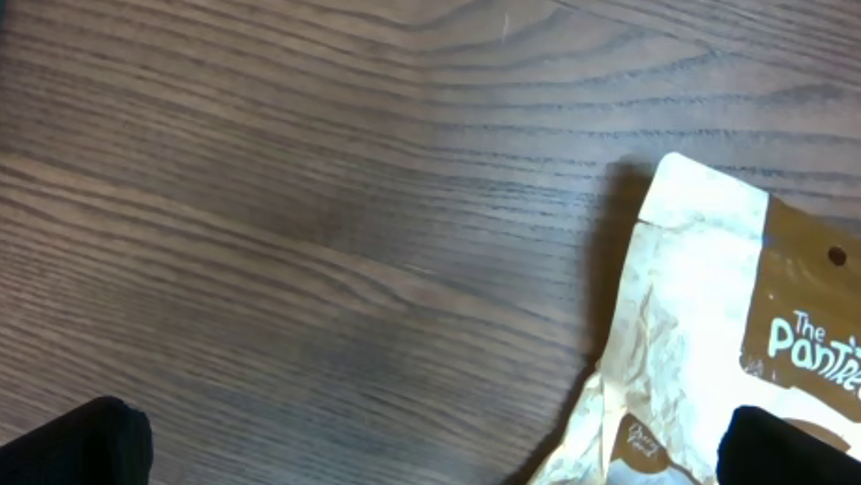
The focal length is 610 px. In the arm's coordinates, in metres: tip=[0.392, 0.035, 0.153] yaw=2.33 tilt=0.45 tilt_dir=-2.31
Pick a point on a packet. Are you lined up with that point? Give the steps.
Packet: pixel (772, 319)
Going straight down, the gripper lands at: (436, 297)
Gap right in the picture ~ 0.114 m
Gap up in the picture ~ 0.001 m
Picture right, in the arm's axes = (cos(yaw), sin(yaw)) = (cos(2.33), sin(2.33)) = (-0.688, 0.725)
Picture up, in the arm's axes = (-sin(yaw), cos(yaw)) = (-0.725, -0.688)
Move = gap right * picture right + gap up * picture up = 0.114 * (-0.688, 0.725) + 0.001 * (-0.725, -0.688) = (-0.079, 0.082) m
Target = tip + move = (0.392, 0.035) + (-0.079, 0.082) = (0.313, 0.117) m
Length of the move = sqrt((-0.079)**2 + 0.082**2) = 0.114 m
Lined up (within 0.02 m)? 0.114 >= 0.02, so no
